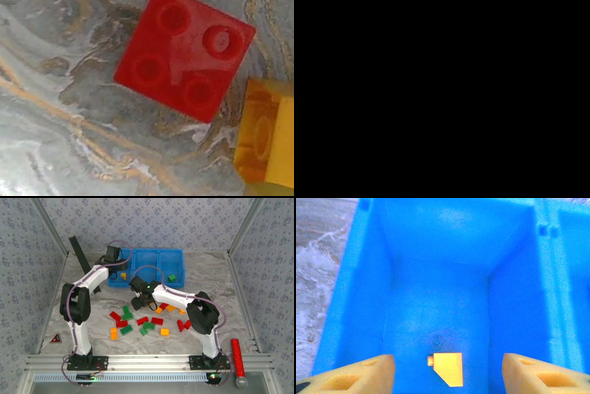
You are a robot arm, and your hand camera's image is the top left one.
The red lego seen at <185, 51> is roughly 32 millimeters across.
